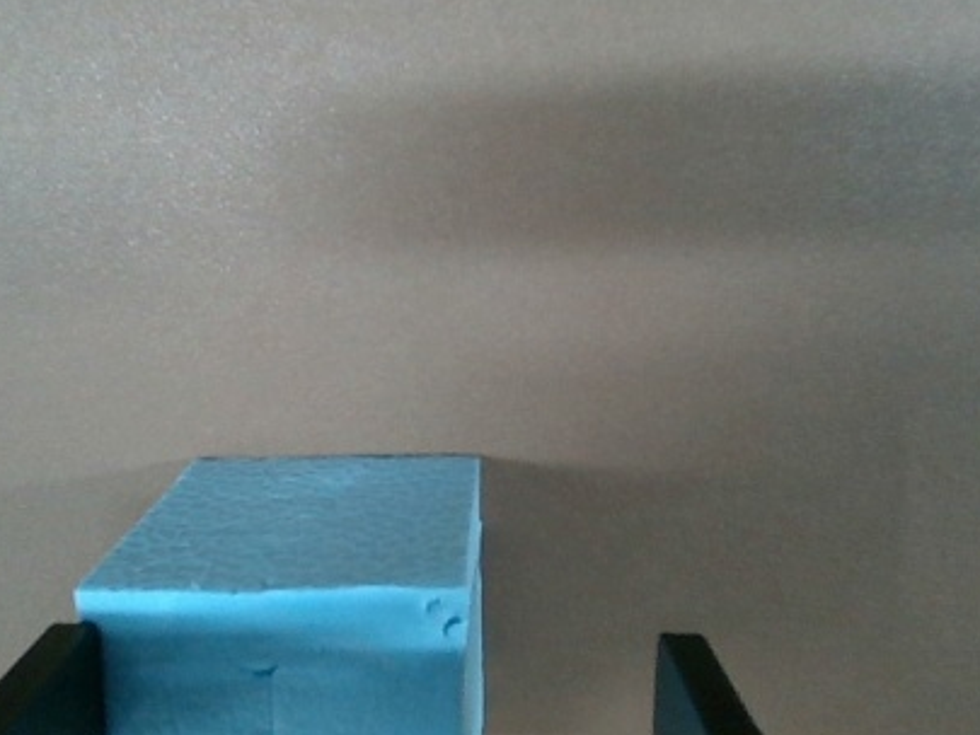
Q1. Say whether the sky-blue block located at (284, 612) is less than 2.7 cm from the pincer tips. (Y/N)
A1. N

